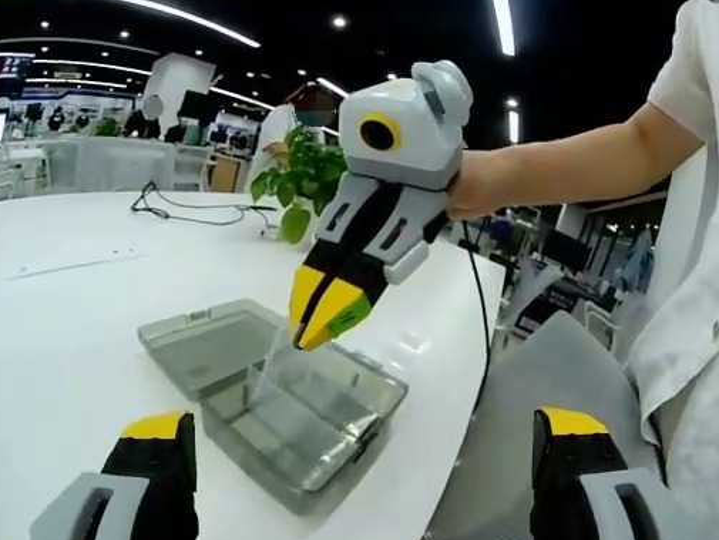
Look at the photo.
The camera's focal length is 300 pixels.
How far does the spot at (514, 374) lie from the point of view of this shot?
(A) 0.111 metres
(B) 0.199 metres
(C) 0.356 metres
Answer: C
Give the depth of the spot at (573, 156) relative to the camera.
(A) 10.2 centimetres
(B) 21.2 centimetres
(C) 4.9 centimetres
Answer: B
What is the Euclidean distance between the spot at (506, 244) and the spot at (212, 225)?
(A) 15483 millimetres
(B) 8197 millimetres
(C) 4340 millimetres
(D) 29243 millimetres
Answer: C
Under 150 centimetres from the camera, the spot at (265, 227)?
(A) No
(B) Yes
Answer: B
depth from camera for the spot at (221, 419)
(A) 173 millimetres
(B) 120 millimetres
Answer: A
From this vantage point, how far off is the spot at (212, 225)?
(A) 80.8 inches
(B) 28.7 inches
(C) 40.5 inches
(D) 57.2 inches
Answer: B
